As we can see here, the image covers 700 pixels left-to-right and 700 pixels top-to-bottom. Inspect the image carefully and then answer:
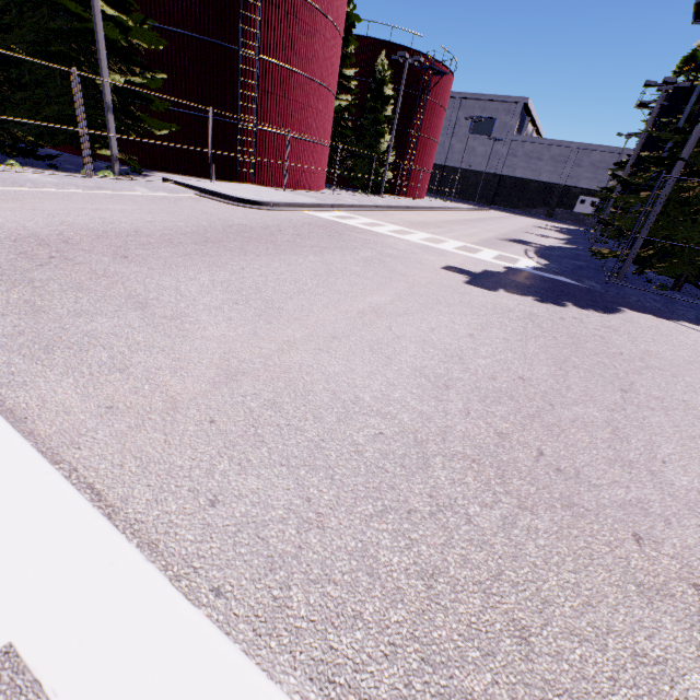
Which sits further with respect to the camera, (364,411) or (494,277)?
(494,277)

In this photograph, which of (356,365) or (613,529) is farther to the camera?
(356,365)

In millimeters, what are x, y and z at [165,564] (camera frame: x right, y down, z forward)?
(-953, 1112, 1811)

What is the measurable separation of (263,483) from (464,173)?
71.3m

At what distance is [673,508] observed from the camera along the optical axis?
9.20 ft

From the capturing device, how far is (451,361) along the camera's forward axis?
4484 millimetres

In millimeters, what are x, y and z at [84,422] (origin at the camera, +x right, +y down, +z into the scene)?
(-1943, 533, 2564)

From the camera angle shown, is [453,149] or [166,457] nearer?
[166,457]

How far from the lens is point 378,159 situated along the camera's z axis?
1260 inches

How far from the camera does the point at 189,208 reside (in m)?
11.1

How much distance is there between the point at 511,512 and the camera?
2490 millimetres

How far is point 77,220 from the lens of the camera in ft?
24.7

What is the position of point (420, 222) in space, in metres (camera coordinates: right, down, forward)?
(3.84, -6.93, 19.03)

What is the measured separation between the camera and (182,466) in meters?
2.37

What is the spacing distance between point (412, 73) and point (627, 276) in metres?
30.5

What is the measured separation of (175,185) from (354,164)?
2512cm

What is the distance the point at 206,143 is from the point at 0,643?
71.7 feet

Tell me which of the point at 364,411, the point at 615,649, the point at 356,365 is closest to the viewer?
the point at 615,649

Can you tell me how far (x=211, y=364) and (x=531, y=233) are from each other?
89.7 ft

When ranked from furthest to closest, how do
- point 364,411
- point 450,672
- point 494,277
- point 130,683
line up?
point 494,277 → point 364,411 → point 450,672 → point 130,683

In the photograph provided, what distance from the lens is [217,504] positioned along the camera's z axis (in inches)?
85.0

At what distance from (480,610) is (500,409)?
2145mm

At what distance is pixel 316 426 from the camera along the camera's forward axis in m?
2.96
